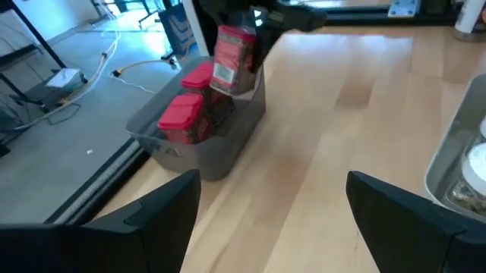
fingertip plane to the pale grey plastic bin at 209,155: 17.5 cm
hand lateral shift for the pale grey plastic bin at 209,155: 5.3 cm to the left
